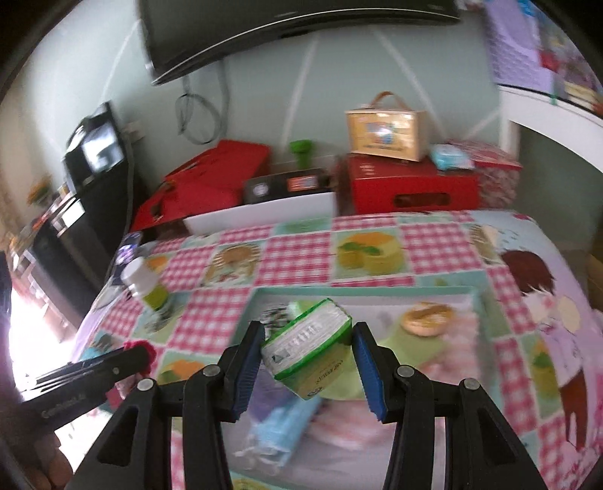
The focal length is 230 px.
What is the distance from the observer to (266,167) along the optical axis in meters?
0.671

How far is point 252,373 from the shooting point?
0.307ft

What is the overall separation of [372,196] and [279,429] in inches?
18.80

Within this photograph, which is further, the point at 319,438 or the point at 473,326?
the point at 473,326

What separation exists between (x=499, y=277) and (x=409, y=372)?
312 mm

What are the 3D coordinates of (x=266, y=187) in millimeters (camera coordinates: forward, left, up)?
(494, 89, 177)

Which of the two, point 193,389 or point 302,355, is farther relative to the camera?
point 302,355

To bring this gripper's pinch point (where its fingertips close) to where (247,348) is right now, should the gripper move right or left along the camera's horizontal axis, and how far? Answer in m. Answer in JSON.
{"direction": "left", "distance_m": 0.027}

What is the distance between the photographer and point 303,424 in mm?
169

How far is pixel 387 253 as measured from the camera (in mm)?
350

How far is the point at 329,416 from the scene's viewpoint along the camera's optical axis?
0.182 metres

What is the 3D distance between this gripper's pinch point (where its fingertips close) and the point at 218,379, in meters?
0.065

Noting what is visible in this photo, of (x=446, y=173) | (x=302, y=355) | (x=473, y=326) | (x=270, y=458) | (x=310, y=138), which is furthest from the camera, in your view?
(x=310, y=138)

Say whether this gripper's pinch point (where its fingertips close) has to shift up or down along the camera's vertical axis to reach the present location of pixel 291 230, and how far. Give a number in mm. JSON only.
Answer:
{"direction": "up", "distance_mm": 105}

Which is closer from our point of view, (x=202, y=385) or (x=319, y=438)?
(x=202, y=385)

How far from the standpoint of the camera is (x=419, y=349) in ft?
0.594

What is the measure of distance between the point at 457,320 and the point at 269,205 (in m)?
0.438

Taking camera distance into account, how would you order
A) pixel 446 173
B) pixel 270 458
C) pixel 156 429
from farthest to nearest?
pixel 446 173 > pixel 270 458 > pixel 156 429

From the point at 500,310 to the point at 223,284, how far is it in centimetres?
43.1

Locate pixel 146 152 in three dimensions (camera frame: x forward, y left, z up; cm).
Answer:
(73.5, 68.5, 48.9)

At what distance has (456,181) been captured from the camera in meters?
0.440

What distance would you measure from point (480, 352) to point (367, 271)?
19.7 centimetres

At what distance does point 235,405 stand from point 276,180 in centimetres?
48.4

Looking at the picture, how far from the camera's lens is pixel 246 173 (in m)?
0.551

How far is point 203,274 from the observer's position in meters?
0.414

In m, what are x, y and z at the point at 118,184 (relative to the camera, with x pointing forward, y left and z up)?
(0.607, 0.694, 0.301)

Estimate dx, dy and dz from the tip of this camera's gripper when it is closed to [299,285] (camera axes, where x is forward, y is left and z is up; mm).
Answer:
(213, 10, 8)
